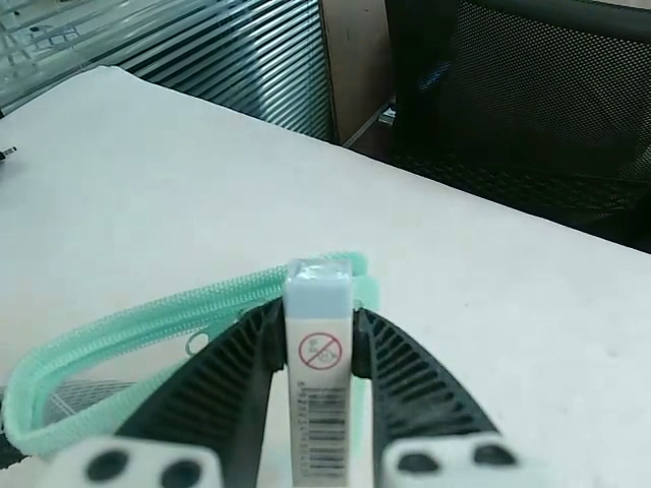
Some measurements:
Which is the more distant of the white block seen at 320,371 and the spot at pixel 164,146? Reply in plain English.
Seen from the camera, of the white block seen at 320,371 and the spot at pixel 164,146 the further one is the spot at pixel 164,146.
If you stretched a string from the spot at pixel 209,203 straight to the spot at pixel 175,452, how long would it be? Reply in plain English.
The segment joining the spot at pixel 209,203 and the spot at pixel 175,452 has a length of 43.3 cm.
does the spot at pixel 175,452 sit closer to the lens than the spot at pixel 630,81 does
Yep
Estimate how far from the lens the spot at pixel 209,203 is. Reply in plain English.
From the lens, the spot at pixel 209,203 is about 48.7 cm away.
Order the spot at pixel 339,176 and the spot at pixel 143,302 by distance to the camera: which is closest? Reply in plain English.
Looking at the spot at pixel 339,176 and the spot at pixel 143,302, the camera sits closer to the spot at pixel 143,302.
